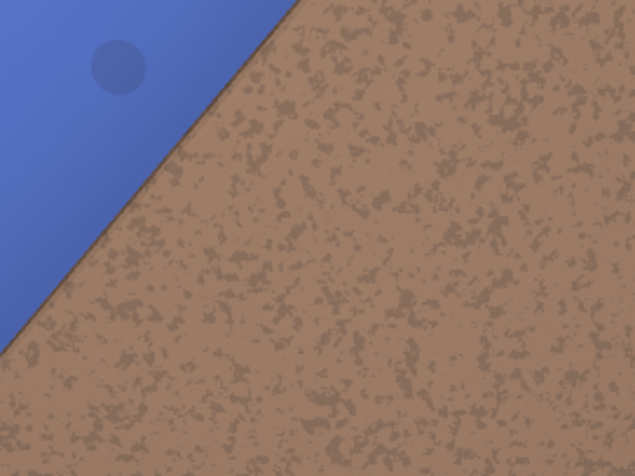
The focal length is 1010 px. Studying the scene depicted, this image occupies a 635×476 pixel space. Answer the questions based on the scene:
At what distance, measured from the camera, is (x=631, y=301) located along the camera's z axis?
6.31 inches

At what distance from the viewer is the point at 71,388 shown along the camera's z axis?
0.16m

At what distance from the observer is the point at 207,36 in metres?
0.17

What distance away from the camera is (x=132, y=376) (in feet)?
0.52

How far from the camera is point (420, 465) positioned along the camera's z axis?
0.544ft

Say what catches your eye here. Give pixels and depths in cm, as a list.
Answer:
- box [502, 228]: 15.6 cm
